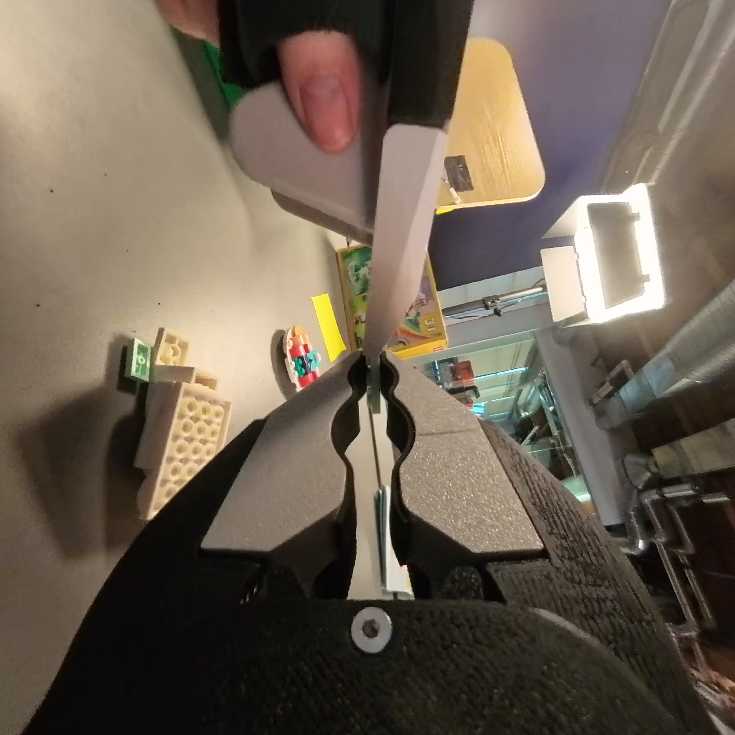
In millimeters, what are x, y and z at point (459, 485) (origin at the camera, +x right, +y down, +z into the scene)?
(20, 26, 75)

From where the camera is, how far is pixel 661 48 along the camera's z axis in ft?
4.603

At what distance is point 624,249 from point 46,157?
72.0cm

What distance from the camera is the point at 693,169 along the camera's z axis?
2.882 m

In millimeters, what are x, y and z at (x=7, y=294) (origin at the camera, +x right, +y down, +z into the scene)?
(-105, -21, 108)

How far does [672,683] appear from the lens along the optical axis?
4.5 cm

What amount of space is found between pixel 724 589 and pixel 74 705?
217.49 inches

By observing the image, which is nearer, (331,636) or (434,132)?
(331,636)

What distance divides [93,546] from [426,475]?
0.111 meters

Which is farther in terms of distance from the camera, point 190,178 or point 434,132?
point 190,178

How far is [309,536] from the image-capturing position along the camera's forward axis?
0.217 feet

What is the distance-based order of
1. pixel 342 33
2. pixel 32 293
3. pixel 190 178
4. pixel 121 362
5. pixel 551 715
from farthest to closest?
pixel 190 178 > pixel 121 362 > pixel 32 293 > pixel 342 33 > pixel 551 715

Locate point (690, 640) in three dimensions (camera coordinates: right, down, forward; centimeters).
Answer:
(344.2, 290.9, 352.7)

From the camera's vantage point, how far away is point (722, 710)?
302.2 cm

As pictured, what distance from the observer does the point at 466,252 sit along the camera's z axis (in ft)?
7.409

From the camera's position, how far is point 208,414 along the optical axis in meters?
0.147

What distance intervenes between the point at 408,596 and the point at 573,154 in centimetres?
204.9

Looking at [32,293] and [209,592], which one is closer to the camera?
[209,592]

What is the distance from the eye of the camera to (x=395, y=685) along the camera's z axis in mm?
43

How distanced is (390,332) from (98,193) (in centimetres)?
13.5

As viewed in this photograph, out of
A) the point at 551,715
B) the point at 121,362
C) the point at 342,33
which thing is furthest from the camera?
the point at 121,362

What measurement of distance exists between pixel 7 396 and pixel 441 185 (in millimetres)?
644

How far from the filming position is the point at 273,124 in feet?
0.322
